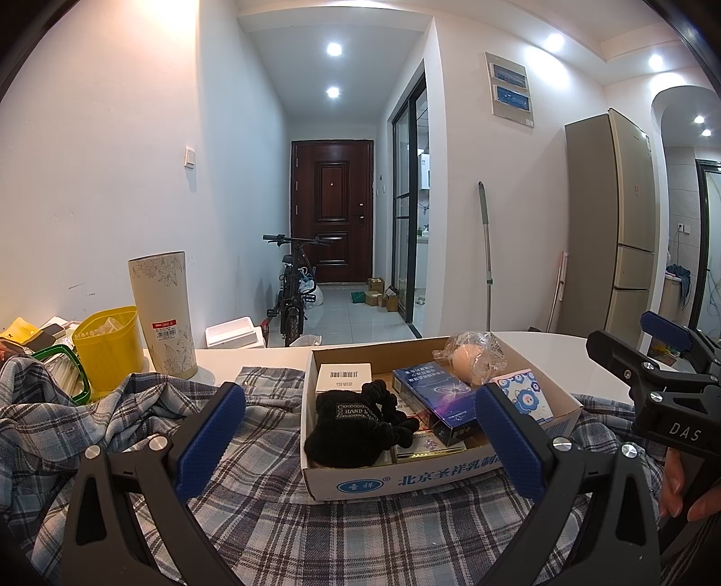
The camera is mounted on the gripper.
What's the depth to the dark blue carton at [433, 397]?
0.22m
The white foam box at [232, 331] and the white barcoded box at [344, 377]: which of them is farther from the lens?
the white foam box
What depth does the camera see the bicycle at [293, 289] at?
2.36m
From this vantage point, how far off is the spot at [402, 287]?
2.77m
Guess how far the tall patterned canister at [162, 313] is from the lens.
0.28m
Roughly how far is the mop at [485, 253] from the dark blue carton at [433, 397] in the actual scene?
1.41m
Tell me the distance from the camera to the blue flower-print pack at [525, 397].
0.20m
